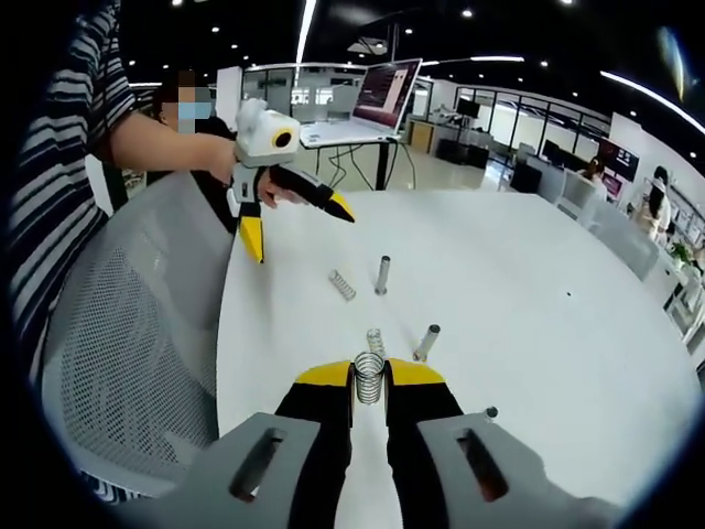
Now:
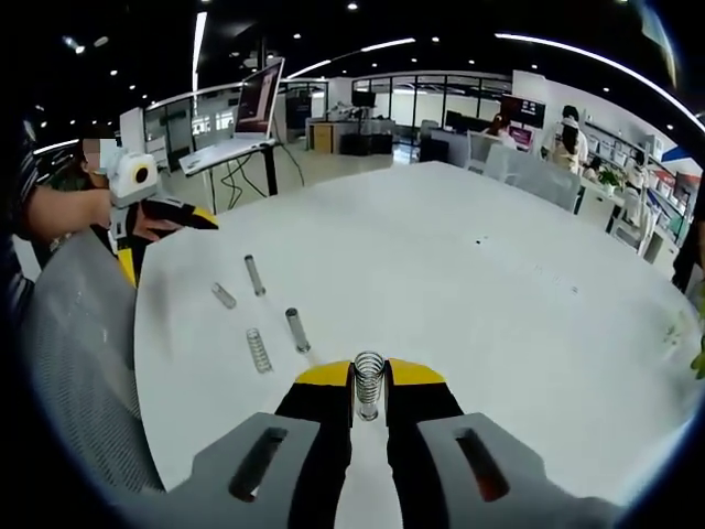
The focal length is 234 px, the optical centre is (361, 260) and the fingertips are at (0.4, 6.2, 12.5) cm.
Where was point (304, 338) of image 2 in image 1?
[427, 351]
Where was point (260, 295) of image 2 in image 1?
[380, 294]
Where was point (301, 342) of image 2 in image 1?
[421, 351]
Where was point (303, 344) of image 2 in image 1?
[422, 353]
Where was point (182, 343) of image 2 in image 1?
[285, 325]
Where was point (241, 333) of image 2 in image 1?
[359, 329]
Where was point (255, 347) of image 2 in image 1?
[372, 346]
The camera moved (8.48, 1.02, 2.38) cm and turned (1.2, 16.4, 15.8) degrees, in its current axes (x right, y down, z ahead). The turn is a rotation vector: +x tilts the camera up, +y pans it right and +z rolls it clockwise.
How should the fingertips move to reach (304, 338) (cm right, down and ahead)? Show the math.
Same point in image 1: (427, 351)
Lens distortion: too large to triangulate
Depth ≈ 21.8 cm
Right of the camera ≈ -5.6 cm
Down from the camera ≈ 7.8 cm
From the fingertips = (right, down, depth) - fingertips = (-5.6, 7.8, 21.8) - (0.4, 6.2, 12.5) = (-6.0, 1.6, 9.3) cm
Is that point where the fingertips would close? no
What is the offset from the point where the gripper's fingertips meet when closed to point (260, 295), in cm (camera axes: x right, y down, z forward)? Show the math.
Same point in image 1: (380, 294)
Lens distortion: too large to triangulate
Depth ≈ 29.2 cm
Right of the camera ≈ -13.6 cm
Down from the camera ≈ 4.8 cm
From the fingertips = (right, down, depth) - fingertips = (-13.6, 4.8, 29.2) - (0.4, 6.2, 12.5) = (-14.0, -1.4, 16.7) cm
Is that point where the fingertips would close? no
